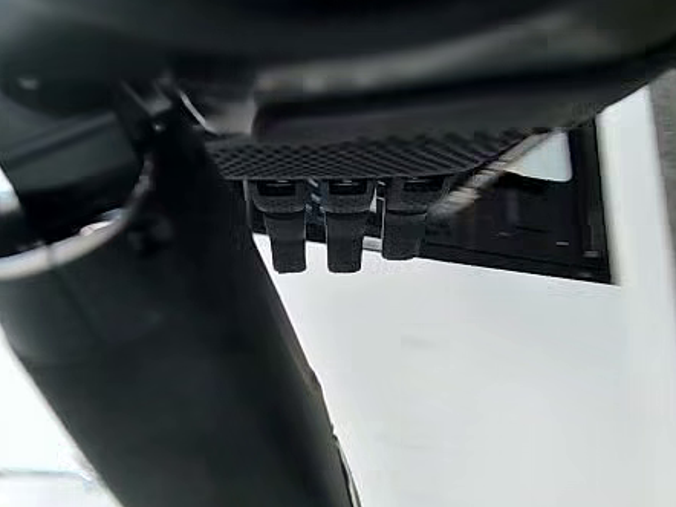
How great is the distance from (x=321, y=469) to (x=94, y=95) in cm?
6.1

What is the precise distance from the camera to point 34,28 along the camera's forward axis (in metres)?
0.045

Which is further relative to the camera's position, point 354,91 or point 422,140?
point 422,140

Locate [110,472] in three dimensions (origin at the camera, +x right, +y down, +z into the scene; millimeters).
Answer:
(-30, 29, 57)

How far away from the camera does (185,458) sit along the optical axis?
0.059m

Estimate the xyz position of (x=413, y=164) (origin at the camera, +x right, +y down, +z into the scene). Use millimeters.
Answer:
(14, -16, 88)

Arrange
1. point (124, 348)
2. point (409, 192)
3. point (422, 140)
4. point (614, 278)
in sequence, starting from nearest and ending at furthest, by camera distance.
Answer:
point (124, 348)
point (422, 140)
point (409, 192)
point (614, 278)

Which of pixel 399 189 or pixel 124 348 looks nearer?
pixel 124 348

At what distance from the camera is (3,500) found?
45.4cm

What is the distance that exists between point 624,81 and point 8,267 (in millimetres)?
75

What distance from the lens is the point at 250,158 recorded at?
0.083 metres

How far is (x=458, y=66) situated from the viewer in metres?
0.056

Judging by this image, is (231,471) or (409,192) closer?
(231,471)

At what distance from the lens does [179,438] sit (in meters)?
0.057

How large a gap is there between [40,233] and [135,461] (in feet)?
0.103

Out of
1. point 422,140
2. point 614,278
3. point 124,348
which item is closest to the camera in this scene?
point 124,348

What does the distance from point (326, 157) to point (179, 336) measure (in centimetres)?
5.0

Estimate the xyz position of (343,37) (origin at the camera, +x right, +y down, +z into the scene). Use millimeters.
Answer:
(0, -22, 51)

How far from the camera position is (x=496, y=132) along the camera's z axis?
6.8 cm

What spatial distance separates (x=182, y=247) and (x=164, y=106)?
0.66 inches

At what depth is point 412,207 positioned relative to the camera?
0.511 feet

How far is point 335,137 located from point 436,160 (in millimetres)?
25

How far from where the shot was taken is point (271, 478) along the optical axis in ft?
0.213
